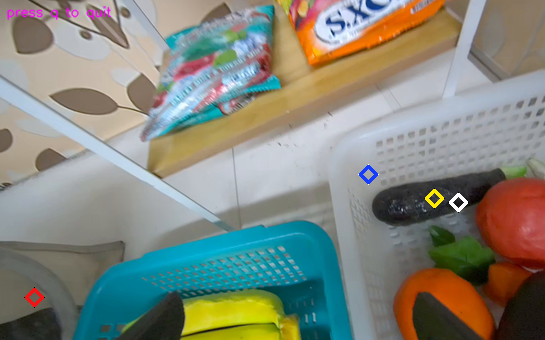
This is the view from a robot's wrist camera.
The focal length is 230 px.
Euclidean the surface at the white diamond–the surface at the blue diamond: 9.2 cm
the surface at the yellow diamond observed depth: 22.1 cm
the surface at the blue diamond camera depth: 24.5 cm
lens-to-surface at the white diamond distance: 21.7 cm
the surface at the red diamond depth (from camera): 27.6 cm
